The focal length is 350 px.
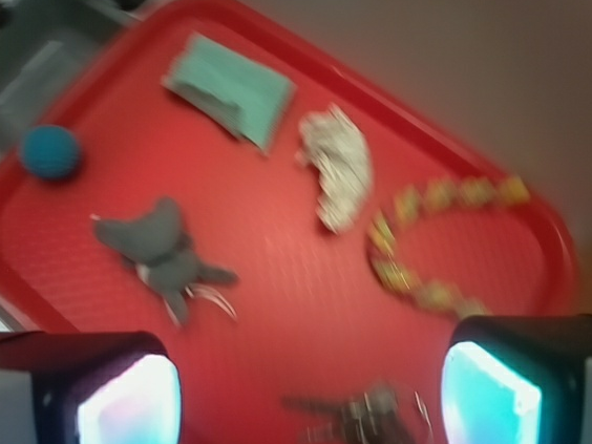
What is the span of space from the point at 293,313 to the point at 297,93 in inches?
7.02

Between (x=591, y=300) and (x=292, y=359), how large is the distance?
240mm

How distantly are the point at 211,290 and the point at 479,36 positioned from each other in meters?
0.27

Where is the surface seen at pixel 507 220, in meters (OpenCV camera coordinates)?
(0.174, -0.001, 0.278)

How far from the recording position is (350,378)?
244 mm

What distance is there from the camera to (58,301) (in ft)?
0.79

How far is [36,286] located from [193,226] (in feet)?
0.41

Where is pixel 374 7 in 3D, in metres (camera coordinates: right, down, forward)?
(0.061, -0.166, 0.263)

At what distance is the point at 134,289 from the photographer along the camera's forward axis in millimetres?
247

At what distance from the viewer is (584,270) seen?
268 mm

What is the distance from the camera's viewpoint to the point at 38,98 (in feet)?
0.90

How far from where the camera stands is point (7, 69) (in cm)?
27.6

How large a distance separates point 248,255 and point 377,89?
170 mm

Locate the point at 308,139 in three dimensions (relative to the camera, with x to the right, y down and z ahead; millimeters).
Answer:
(10, -66, 276)

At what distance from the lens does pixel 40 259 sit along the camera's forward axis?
247mm

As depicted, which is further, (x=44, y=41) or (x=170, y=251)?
(x=44, y=41)

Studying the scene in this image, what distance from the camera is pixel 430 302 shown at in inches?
10.22

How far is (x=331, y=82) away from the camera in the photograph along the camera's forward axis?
29.0 cm

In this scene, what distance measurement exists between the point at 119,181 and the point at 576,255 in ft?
1.22
